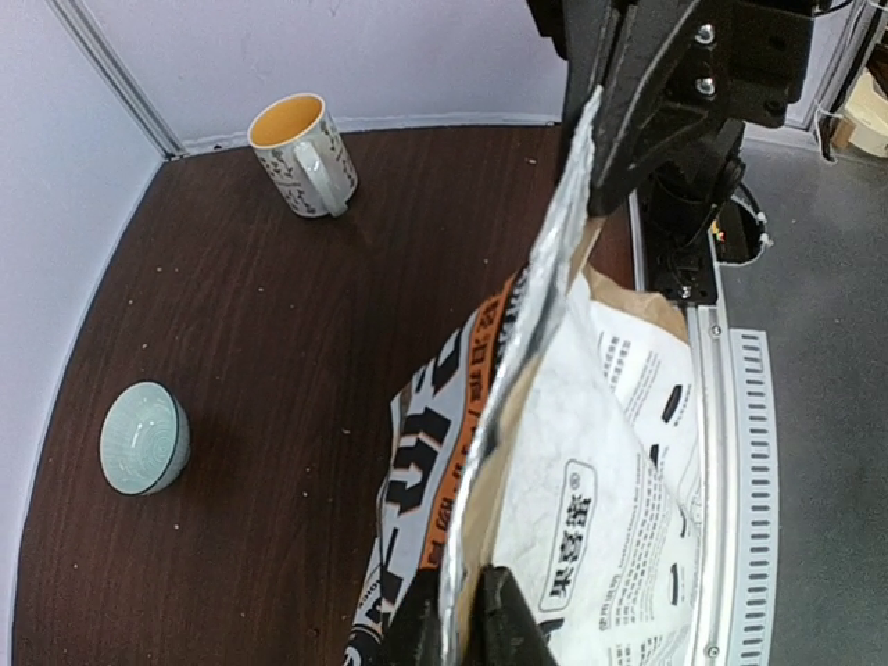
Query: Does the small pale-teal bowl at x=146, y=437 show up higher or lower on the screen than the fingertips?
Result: The small pale-teal bowl at x=146, y=437 is higher in the camera image.
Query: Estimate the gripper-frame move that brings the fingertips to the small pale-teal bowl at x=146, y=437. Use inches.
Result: It's 12.5in left, 6.3in down and 10.1in forward.
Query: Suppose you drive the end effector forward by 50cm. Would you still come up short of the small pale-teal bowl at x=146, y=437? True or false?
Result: false
